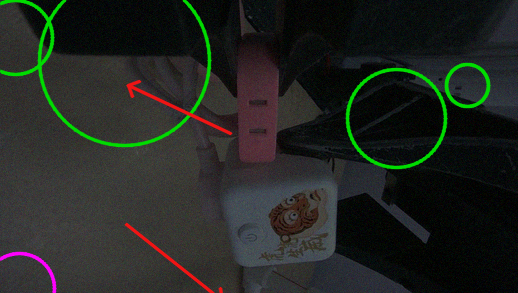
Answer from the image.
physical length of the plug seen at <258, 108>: 5.4 centimetres
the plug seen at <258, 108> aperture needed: 1.6 centimetres
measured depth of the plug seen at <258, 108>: 10.8 centimetres
